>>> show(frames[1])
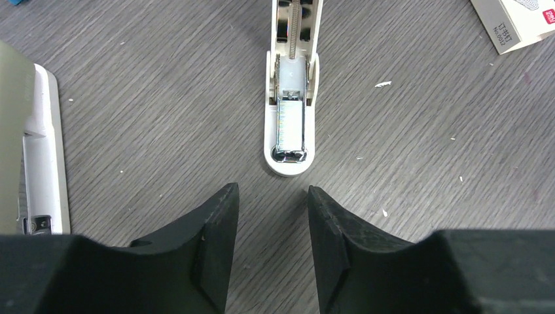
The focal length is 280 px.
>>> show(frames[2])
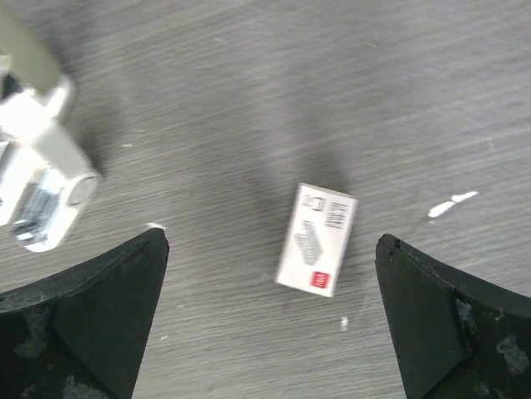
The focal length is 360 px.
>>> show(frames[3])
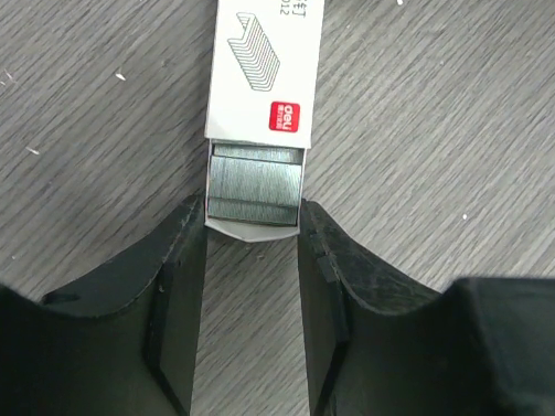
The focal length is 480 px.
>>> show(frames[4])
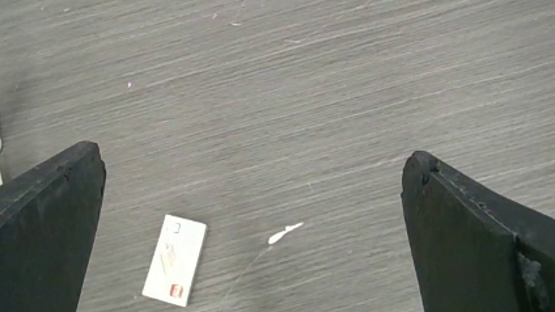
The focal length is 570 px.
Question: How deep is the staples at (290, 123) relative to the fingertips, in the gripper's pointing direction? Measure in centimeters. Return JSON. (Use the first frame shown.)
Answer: {"result_cm": 2.7}

